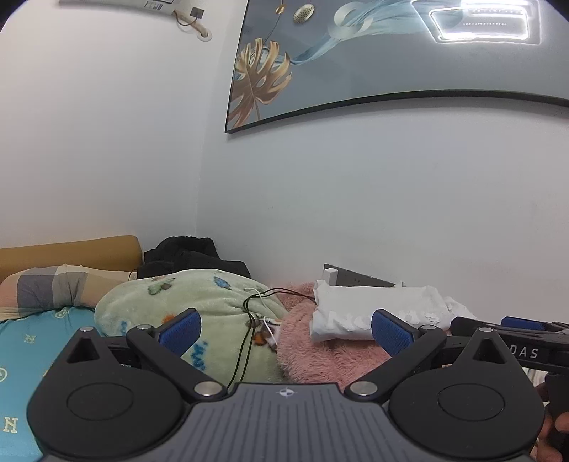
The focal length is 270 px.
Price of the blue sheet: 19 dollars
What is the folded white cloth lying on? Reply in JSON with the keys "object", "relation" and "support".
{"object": "folded white cloth", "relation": "on", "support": "fluffy pink blanket"}
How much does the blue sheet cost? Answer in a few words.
19 dollars
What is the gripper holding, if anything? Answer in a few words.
Nothing, it looks empty.
distance camera the dark garment at (189, 256)
In m, please. No need to be exact.
Depth: 0.89 metres.
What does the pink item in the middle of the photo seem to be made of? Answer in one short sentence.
It seems to be made of soft, fluffy fabric.
dist the dark garment at (189, 256) to the fluffy pink blanket at (331, 355), in m? No need to be exact.
0.65 metres or so.
